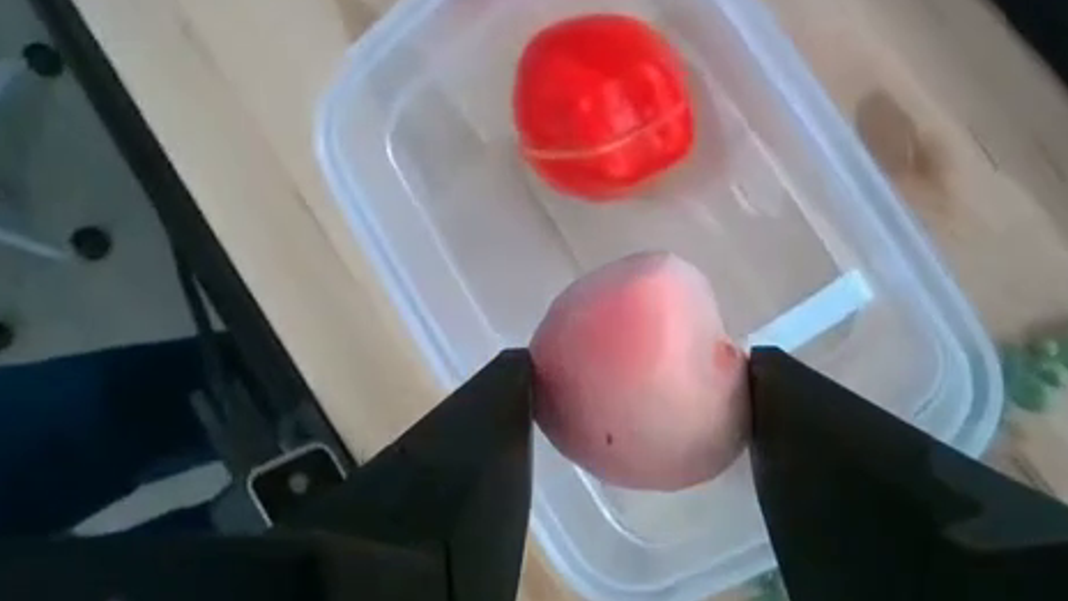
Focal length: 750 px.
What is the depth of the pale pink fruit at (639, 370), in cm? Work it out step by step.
Real size: about 3.2 cm
Edges: (632, 257), (647, 491)
Apparent size = sqrt((647 - 632)^2 + (491 - 257)^2) = 234 px
Distance from the camera = focal length * real size / apparent size = 750 * 3.2 / 234 = 10.3 cm
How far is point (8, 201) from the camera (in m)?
1.56
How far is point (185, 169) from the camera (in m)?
0.34
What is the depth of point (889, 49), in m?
0.24
